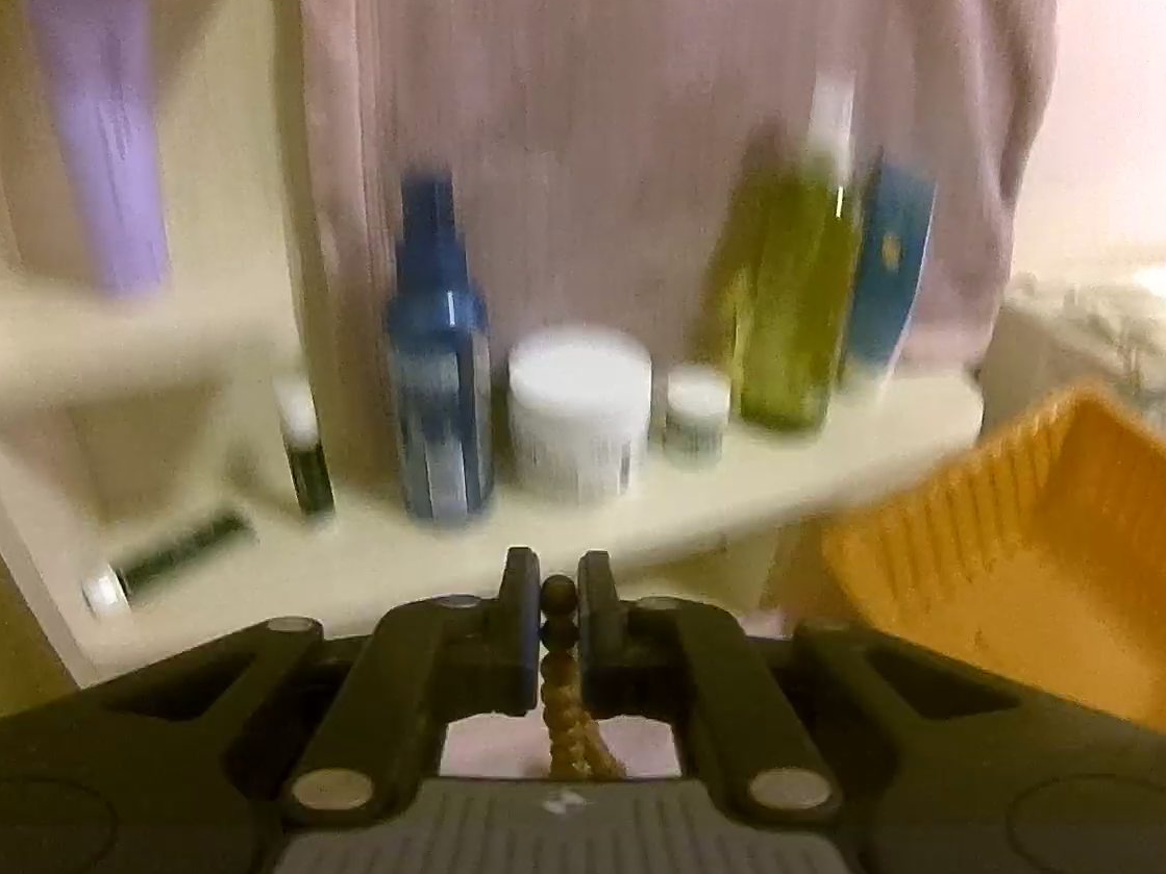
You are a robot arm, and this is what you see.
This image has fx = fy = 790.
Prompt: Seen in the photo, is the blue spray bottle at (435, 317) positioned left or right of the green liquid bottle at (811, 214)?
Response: left

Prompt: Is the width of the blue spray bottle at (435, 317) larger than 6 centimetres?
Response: no

